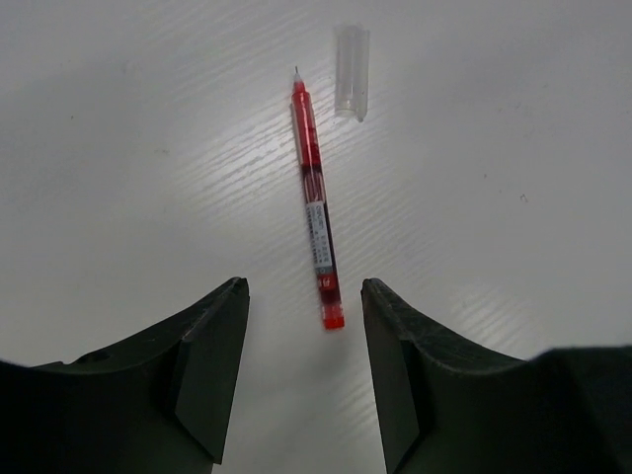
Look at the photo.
the surface at <332, 236> camera depth (centimetres): 18.3
range the thin red-and-white pen at <317, 197> to the surface at <383, 312> (centimetres): 8.6
the surface at <142, 76> camera depth (centimetres): 17.7
